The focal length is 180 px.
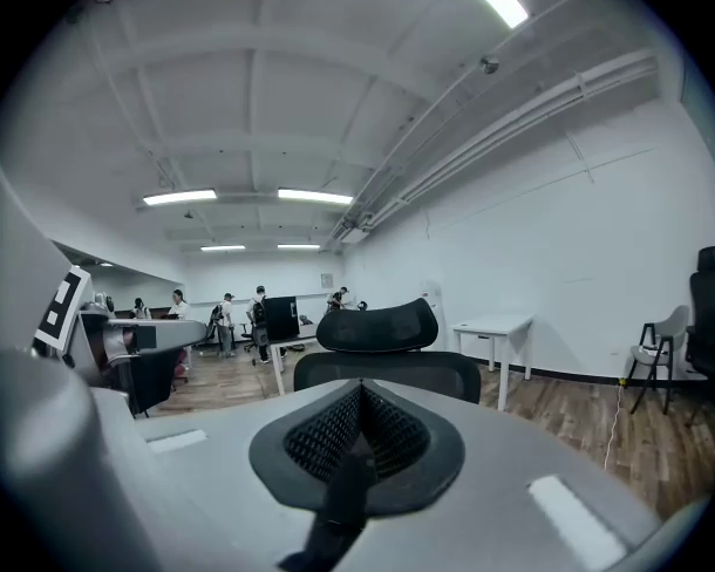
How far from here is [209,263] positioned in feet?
15.355

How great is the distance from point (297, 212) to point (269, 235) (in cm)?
123.2

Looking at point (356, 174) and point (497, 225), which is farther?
point (356, 174)

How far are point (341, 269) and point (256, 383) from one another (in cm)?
473.0

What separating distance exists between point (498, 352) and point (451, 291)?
3.779 feet

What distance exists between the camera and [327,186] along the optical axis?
11.902 ft

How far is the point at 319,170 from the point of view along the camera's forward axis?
3.103m

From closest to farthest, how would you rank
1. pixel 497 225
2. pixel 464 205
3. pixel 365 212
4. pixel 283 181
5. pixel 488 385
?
pixel 488 385 < pixel 497 225 < pixel 464 205 < pixel 283 181 < pixel 365 212

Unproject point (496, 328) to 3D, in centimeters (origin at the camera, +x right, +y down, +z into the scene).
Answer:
(118.2, 36.2, 125.3)

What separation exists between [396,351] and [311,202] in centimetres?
421.5

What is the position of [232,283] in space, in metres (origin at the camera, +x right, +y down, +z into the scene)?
(-3.936, -0.103, 4.951)

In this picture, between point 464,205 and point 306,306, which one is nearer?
point 464,205

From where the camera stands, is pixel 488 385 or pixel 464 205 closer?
pixel 488 385

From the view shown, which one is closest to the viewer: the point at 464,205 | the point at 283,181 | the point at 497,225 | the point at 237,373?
the point at 497,225

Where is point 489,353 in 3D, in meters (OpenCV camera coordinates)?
(1.863, 0.951, 2.063)

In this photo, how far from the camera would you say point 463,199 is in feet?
7.720

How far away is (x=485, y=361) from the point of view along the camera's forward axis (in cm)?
210.5

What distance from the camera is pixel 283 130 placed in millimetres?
2082

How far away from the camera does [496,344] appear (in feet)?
6.517

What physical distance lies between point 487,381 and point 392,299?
2.641 metres

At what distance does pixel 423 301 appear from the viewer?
477mm

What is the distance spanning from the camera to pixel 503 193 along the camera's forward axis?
1.780m

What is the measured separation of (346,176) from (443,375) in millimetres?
3926
